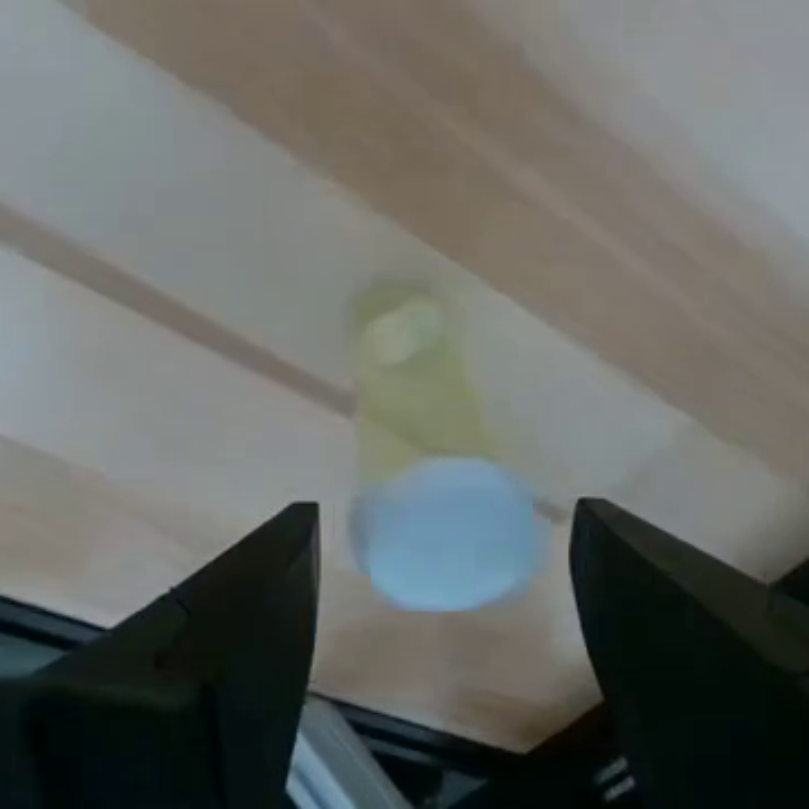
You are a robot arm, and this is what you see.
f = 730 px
Q: whats the distance gripper tips -> the white cap at pixel x=448, y=540
Tell me briefly.
A: About 0.5 in from the white cap at pixel x=448, y=540.
